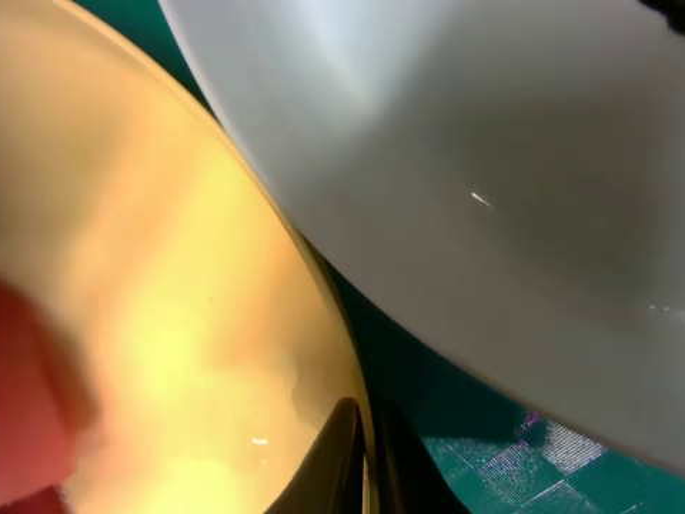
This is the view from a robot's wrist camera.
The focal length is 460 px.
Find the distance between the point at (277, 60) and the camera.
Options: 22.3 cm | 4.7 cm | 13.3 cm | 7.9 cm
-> 7.9 cm
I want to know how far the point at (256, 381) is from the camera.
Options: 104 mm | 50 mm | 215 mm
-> 104 mm
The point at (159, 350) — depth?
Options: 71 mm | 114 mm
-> 114 mm
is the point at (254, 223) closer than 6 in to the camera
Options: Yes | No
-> Yes
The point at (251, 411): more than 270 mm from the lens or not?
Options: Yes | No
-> No
